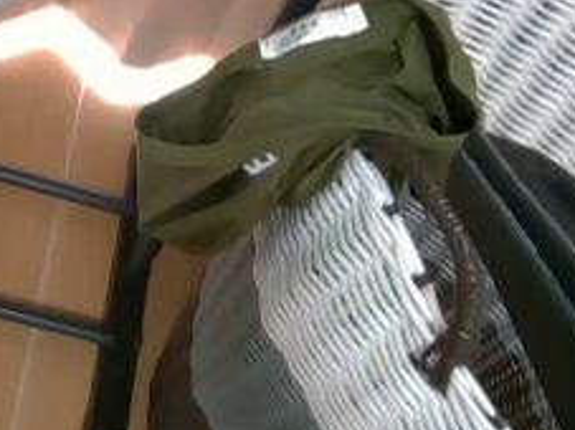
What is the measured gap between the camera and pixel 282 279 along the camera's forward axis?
52.6 cm

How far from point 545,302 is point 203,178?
13.15 inches

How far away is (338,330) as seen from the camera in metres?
0.495

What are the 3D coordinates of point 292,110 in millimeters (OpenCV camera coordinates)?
(1, -56, 449)

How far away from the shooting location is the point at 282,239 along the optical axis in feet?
1.712

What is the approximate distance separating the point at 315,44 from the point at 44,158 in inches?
19.08

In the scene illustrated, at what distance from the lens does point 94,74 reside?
94.3cm

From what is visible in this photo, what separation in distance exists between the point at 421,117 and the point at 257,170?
3.52 inches

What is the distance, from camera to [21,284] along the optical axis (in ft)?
2.583

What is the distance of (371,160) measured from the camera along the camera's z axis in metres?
0.451

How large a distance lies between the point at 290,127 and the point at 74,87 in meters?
0.541

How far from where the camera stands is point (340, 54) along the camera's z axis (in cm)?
46.0

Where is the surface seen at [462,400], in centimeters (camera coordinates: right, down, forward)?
(8.2, 9.0, 43.2)

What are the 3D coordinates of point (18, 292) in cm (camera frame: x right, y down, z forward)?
(-26.3, 7.7, 78.3)

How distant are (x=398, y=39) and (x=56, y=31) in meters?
0.595

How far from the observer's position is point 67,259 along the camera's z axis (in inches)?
32.43

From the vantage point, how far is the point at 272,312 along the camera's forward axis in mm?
540
